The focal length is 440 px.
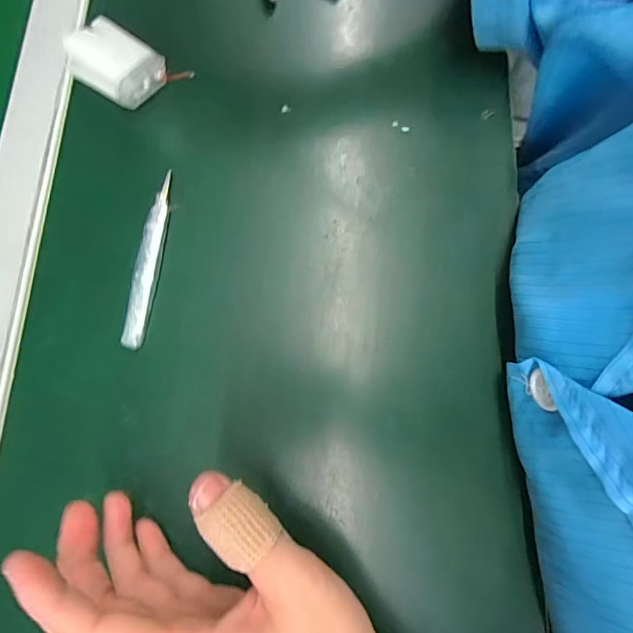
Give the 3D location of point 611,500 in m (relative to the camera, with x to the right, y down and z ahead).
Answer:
(0.115, 0.072, 0.173)

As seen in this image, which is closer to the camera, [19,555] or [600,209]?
[19,555]

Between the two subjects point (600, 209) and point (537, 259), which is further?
point (537, 259)

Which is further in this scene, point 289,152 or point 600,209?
point 289,152

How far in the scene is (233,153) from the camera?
389 mm

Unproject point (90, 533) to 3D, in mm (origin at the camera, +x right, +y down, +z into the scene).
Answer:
(-97, 93, 190)

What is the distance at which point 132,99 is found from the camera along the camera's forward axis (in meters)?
0.29

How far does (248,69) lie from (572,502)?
36.1 cm

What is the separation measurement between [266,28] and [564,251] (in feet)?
0.91

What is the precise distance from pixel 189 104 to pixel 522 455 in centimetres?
34.6

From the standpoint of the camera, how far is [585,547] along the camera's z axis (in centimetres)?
18.5

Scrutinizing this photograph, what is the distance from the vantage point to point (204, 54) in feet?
1.12

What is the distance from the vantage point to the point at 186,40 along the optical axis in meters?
0.33

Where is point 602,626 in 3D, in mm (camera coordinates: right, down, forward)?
(113, 122, 175)

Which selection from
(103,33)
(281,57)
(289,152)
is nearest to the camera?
(103,33)

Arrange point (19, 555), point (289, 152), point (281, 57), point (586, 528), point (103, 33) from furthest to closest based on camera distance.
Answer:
point (289, 152)
point (281, 57)
point (103, 33)
point (586, 528)
point (19, 555)

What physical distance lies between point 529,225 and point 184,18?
28.4 centimetres

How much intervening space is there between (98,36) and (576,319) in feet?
1.08

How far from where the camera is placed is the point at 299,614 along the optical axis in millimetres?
161

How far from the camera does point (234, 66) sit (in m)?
0.35

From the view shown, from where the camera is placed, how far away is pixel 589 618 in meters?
0.18

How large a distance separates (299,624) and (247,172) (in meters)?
0.34

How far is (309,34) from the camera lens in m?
0.34
